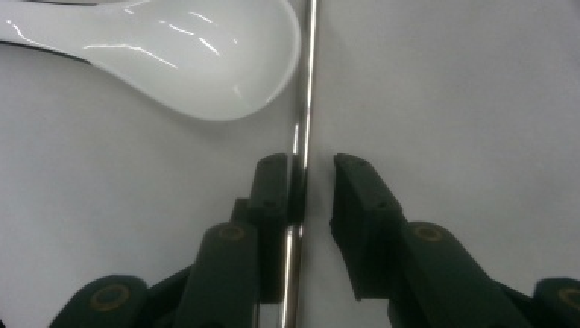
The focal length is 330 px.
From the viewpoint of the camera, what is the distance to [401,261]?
6.3 centimetres

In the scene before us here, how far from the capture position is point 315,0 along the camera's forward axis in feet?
0.360

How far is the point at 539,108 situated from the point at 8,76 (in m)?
0.184

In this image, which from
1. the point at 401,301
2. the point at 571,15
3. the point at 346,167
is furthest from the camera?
the point at 571,15

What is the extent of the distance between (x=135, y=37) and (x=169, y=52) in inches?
0.46

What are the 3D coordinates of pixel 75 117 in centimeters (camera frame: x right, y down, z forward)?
(-7.7, -1.7, 11.5)

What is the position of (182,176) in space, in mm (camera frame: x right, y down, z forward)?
(-38, 5, 116)

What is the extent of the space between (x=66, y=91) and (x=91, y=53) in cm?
2.4

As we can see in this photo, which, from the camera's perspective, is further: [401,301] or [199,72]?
[199,72]

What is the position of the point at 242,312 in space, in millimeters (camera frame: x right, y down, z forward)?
(-7, 22, 49)

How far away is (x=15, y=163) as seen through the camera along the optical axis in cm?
11.7

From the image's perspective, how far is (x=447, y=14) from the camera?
0.357 feet

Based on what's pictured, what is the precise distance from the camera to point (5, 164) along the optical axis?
0.383 feet

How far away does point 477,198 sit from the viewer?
114 mm

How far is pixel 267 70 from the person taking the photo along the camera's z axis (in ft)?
0.298

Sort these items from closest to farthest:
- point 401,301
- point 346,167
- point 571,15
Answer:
point 401,301, point 346,167, point 571,15

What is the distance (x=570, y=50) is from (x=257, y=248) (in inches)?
4.73

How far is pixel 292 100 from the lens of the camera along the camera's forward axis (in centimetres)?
11.3

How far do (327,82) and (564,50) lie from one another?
0.255 feet

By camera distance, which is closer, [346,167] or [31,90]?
[346,167]

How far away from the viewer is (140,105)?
4.49 inches
